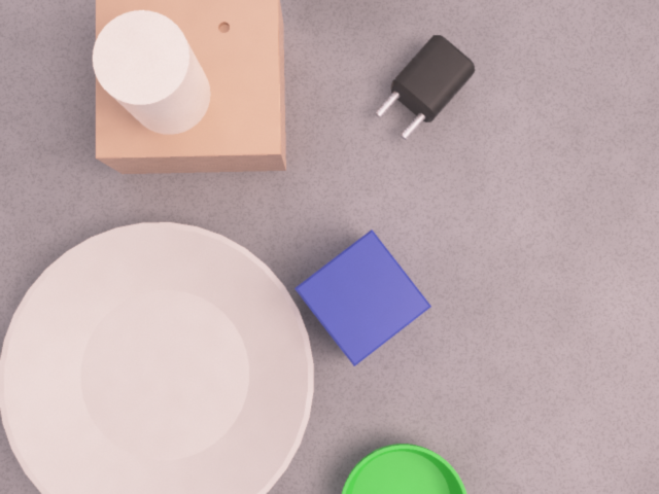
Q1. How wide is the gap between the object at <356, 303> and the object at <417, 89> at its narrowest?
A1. About 6 cm.

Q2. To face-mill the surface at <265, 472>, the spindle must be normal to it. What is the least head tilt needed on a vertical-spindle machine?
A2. About 33 deg.

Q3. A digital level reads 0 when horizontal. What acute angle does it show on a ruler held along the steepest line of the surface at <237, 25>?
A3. About 0 deg.

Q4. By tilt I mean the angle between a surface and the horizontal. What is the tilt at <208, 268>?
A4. About 33 deg.

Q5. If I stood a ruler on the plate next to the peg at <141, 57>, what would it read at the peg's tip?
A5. About 5 cm.

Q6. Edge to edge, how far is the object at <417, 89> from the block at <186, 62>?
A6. About 5 cm.

